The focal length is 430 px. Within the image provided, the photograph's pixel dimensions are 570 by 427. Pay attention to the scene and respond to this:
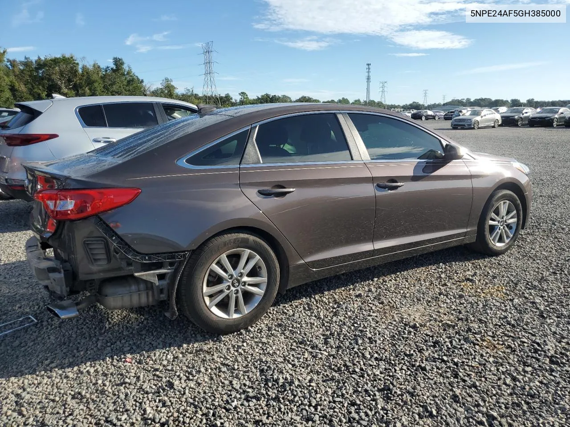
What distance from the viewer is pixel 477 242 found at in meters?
4.61

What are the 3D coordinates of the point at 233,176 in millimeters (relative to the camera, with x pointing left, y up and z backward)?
(368, 264, -3076)

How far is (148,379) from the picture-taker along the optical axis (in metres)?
2.68

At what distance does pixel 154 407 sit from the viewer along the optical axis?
95.7 inches

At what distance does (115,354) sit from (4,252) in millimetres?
2928

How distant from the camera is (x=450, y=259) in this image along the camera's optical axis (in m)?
4.68

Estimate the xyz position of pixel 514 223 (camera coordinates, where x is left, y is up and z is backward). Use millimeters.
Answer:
(-2564, -112, -4852)

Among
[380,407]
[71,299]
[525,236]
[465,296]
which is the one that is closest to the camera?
[380,407]

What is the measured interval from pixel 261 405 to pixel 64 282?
4.82 feet

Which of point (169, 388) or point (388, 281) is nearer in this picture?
point (169, 388)

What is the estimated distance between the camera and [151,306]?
11.9 ft

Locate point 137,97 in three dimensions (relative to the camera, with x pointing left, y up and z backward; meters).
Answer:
(2.43, 1.92, -7.14)

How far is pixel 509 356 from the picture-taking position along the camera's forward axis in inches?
112

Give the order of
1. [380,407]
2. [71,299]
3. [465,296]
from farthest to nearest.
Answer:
1. [465,296]
2. [71,299]
3. [380,407]

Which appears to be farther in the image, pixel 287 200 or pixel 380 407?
pixel 287 200

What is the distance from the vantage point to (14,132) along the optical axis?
584 centimetres

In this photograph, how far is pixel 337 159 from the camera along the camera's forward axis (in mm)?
3598

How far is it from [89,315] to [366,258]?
233 cm

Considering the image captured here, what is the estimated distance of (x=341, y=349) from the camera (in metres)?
2.96

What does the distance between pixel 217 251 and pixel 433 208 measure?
2.20m

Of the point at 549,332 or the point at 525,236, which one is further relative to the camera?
the point at 525,236

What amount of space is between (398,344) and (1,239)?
201 inches

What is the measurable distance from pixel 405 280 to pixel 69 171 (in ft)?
9.86
